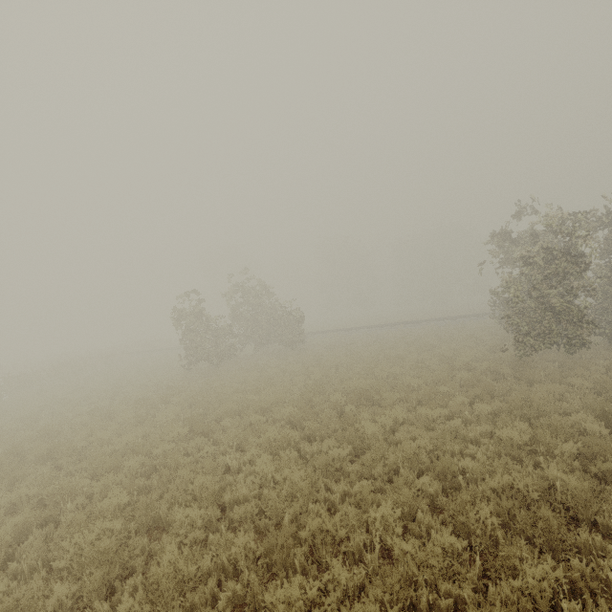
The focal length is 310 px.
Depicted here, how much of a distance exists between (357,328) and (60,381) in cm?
2709

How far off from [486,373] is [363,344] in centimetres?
1140

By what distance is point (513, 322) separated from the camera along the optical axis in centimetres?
1206

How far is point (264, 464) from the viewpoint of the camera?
22.6 ft

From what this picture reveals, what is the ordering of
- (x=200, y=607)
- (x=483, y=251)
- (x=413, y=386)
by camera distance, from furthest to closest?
(x=483, y=251), (x=413, y=386), (x=200, y=607)

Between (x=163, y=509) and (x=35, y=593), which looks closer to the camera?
(x=35, y=593)

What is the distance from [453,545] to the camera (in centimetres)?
435

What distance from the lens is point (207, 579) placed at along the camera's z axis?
460cm

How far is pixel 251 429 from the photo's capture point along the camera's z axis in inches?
390

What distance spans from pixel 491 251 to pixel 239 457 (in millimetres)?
15568

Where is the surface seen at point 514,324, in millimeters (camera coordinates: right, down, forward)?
(8460, 755, 12391)

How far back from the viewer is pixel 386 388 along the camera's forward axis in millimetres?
12102

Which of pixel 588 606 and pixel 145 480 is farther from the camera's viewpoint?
pixel 145 480

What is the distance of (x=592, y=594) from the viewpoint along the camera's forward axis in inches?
138

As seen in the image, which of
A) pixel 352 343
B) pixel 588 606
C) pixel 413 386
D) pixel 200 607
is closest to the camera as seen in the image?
pixel 588 606

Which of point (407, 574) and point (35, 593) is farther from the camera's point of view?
point (35, 593)

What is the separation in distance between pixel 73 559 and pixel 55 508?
1.91 meters

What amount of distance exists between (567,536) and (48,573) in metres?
8.10

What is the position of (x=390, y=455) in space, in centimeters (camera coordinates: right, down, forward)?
(183, 324, 662)

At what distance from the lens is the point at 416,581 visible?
13.1 ft

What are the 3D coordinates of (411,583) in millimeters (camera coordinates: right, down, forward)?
(1385, 3642, 4012)

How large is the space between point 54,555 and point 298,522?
417 centimetres
